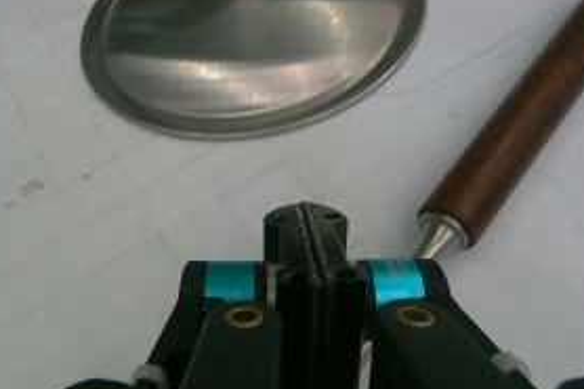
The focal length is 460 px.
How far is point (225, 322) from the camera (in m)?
0.065
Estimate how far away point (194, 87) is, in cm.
17.3
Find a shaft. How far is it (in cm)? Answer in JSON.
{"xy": [438, 244], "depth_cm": 12.3}
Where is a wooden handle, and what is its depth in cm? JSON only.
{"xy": [538, 106], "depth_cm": 13.3}
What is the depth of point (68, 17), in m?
0.216
